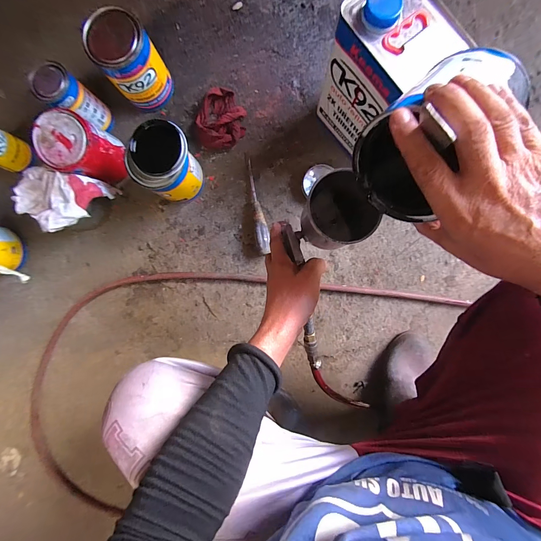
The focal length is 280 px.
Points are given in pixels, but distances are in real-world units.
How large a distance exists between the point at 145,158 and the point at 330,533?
0.549 m

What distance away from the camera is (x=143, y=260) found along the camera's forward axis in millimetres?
636

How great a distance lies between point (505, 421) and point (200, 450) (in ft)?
1.171

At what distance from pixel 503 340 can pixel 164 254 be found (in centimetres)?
60.4

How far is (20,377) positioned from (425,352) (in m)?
0.939

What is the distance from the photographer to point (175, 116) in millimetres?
620

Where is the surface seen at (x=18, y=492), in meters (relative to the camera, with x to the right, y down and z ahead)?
(-0.600, 0.528, 0.676)

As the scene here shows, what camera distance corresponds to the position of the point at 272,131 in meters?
0.609

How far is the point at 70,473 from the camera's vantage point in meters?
0.655

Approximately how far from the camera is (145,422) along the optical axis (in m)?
0.299

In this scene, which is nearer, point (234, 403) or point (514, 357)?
point (234, 403)

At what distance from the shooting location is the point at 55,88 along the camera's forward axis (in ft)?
1.645

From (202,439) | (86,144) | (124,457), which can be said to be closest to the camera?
(202,439)

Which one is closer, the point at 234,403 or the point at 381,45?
the point at 234,403

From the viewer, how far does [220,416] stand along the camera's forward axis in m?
0.268

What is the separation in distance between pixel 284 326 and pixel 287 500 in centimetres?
20.2

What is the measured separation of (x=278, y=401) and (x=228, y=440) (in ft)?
1.195

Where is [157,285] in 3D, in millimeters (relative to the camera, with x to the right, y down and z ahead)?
(-253, 34, 636)

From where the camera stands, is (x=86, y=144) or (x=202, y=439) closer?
(x=202, y=439)

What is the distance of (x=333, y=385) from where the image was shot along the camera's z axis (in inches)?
24.98

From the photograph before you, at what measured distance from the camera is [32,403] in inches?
26.00

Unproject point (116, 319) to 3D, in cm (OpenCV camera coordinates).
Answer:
(-35.7, 11.3, 66.0)

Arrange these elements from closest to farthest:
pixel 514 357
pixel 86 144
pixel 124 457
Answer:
pixel 124 457, pixel 514 357, pixel 86 144
